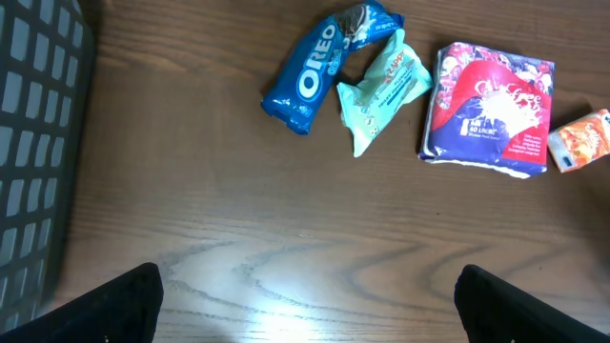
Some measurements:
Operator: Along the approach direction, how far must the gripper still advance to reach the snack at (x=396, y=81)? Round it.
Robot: Around 26 centimetres to go.
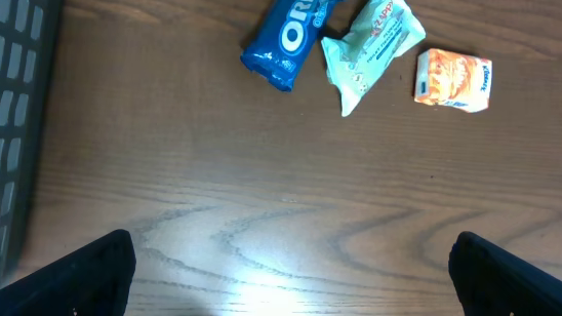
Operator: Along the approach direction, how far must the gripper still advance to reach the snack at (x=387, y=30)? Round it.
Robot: Around 26 centimetres to go.
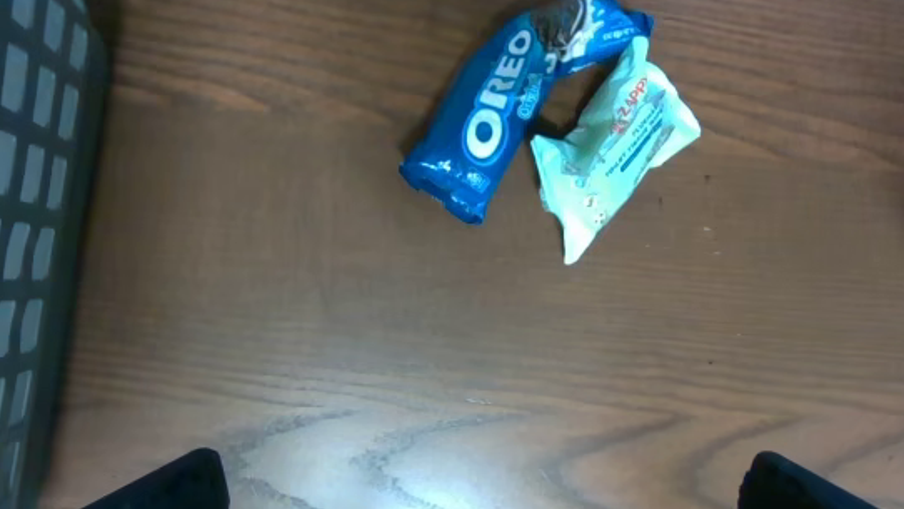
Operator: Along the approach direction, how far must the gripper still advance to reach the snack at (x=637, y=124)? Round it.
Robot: Around 26 centimetres to go.
